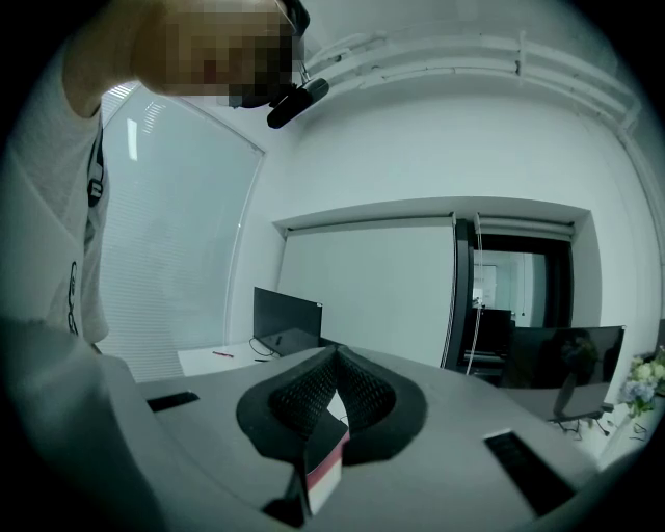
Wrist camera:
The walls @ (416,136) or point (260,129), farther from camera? point (260,129)
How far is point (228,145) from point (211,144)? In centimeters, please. 14.3
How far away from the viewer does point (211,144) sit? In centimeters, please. 83.0
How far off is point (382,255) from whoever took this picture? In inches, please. 37.6
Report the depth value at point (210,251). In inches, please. 37.8
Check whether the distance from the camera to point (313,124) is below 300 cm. yes
